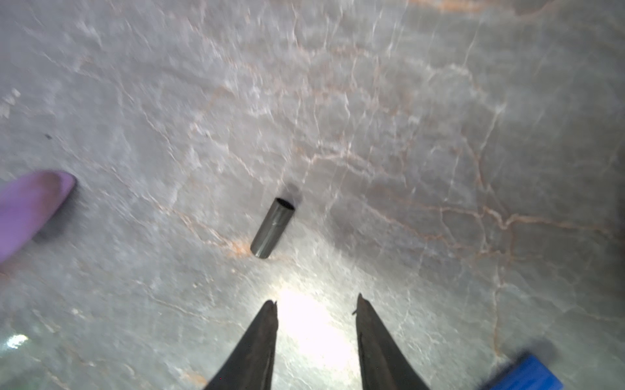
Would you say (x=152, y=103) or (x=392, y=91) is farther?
(x=152, y=103)

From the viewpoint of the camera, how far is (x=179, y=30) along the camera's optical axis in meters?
0.15

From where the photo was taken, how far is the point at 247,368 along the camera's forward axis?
0.191 ft

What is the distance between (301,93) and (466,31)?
91 mm

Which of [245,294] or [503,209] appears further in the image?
[245,294]

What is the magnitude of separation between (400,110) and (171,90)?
15.7 cm

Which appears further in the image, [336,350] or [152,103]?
[152,103]

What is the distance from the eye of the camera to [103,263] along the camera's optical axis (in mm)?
179

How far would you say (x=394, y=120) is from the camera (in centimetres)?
12.2

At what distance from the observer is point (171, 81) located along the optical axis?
15.7 cm

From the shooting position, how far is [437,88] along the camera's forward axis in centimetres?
11.6

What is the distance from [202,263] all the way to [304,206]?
0.09m

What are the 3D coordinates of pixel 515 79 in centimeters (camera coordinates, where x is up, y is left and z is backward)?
(5.0, -9.8, -10.8)

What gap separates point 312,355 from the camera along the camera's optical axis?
0.450 feet

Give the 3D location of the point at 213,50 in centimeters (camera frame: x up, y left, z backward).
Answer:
(8.7, 7.0, -14.8)

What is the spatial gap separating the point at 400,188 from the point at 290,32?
0.361ft

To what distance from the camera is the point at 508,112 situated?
0.357ft

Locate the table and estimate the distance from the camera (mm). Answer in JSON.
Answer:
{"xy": [135, 101], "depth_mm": 165}
